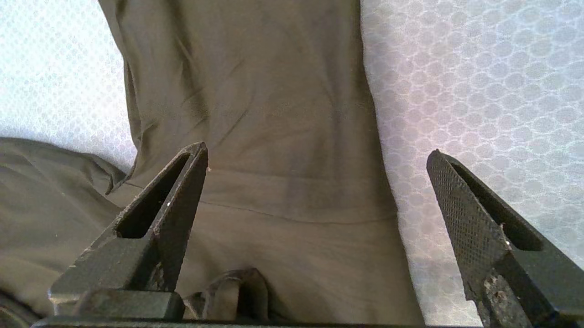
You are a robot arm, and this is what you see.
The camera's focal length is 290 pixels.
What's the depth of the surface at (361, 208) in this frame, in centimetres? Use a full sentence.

In camera coordinates, the surface at (361, 208) has a depth of 14.6 cm.

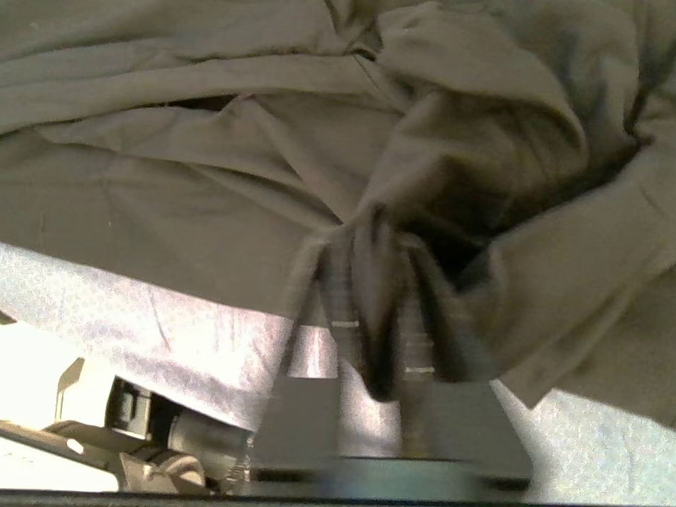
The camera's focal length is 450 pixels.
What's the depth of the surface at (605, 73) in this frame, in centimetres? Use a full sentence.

In camera coordinates, the surface at (605, 73) has a depth of 16.2 cm.

